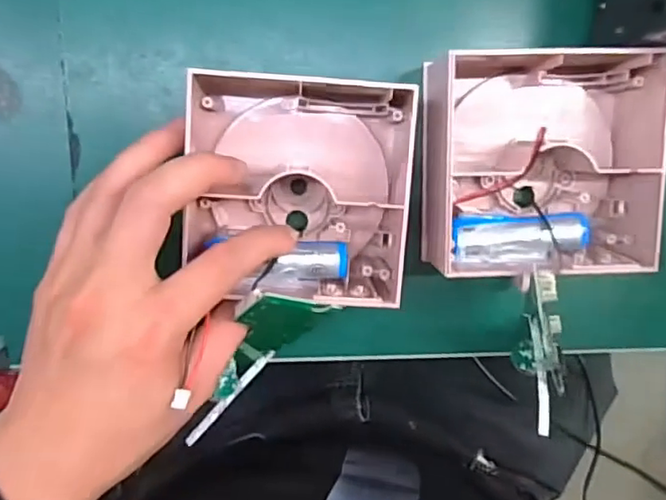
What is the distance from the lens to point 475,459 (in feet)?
1.528

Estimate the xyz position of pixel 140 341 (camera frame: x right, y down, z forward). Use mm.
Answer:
(-75, 36, 228)

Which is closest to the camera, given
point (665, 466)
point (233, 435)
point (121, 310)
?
point (121, 310)

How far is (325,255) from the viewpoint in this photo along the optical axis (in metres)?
0.282

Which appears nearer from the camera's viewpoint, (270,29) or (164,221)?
(164,221)

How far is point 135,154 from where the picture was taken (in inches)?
10.03

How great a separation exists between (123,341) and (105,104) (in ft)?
0.427

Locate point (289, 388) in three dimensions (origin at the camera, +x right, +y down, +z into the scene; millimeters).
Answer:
(-36, 114, 480)

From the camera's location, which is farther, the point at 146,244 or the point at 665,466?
the point at 665,466

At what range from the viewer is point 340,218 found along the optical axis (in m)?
0.297

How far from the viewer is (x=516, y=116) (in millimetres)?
324

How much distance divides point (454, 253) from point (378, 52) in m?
0.112

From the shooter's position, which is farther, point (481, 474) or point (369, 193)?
point (481, 474)

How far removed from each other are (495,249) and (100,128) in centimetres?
20.6

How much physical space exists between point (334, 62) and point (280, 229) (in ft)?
0.304

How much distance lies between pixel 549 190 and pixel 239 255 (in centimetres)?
16.2

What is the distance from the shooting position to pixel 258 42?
0.298m

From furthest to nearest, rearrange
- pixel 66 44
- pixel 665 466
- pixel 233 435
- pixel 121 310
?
1. pixel 665 466
2. pixel 233 435
3. pixel 66 44
4. pixel 121 310

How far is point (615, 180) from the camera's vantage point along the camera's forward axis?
30.3cm

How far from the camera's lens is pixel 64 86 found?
290 millimetres

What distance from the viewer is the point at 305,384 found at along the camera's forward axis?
0.486m

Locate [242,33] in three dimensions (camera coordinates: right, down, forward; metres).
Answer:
(-0.046, -0.110, 0.299)

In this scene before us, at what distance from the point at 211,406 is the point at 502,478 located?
0.280 m
